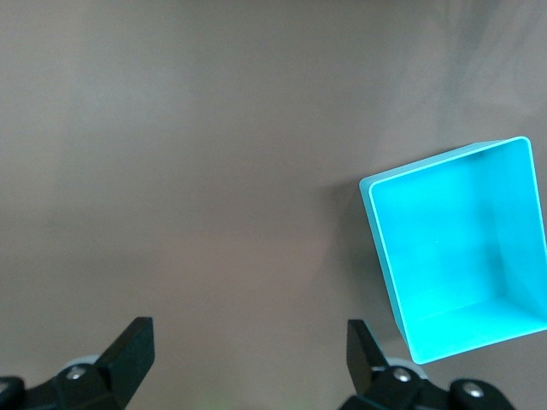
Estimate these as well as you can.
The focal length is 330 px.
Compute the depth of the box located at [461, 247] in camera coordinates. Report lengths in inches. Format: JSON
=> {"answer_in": 23.9}
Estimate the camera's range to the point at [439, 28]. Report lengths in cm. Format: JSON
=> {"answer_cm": 53.5}
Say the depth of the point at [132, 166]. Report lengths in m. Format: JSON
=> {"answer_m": 0.575}
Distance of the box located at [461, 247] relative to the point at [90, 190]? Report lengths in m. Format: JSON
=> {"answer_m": 0.682}
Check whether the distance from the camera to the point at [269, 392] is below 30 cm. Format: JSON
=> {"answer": false}
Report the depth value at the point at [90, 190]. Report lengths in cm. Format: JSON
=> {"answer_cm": 58.3}
